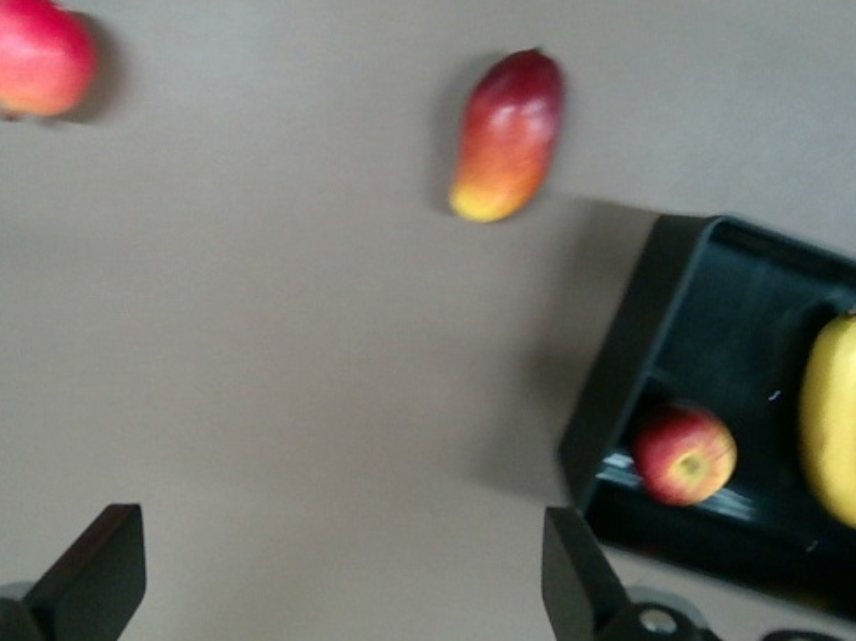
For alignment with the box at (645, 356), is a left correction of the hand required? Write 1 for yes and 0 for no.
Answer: 0
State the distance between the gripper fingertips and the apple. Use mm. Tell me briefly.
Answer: 402 mm.
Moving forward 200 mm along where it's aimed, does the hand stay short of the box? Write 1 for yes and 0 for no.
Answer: 1
